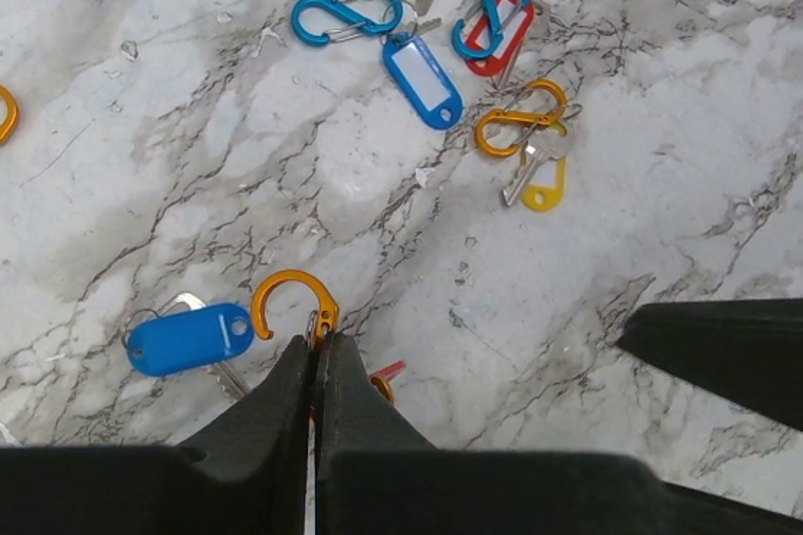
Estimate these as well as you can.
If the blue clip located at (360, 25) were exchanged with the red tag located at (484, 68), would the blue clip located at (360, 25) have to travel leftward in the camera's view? no
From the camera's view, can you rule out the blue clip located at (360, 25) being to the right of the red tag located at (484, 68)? yes
